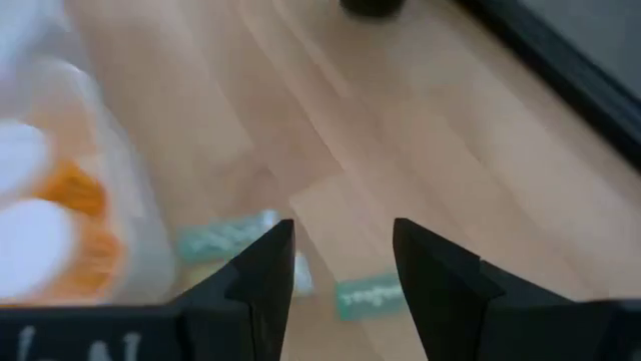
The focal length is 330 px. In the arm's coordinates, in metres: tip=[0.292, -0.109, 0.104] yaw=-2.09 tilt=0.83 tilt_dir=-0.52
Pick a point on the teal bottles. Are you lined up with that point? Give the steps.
Teal bottles: pixel (225, 239)
Spot straight below the gripper: (336, 288)
Offset right in the picture ≈ -0.070 m
Offset up in the picture ≈ 0.027 m
Picture right, in the arm's axes = (cos(yaw), sin(yaw)) = (cos(-2.09), sin(-2.09)) = (-0.496, -0.868)
Picture up, in the arm's axes = (-sin(yaw), cos(yaw)) = (0.868, -0.496)
Move = offset right * picture right + offset up * picture up = -0.070 * (-0.496, -0.868) + 0.027 * (0.868, -0.496) = (0.058, 0.047) m
New position = tip + move = (0.292, -0.109) + (0.058, 0.047) = (0.350, -0.062) m
Length of the move = sqrt(0.058^2 + 0.047^2) = 0.075 m
Lined up (within 0.02 m)? 0.075 >= 0.02, so no
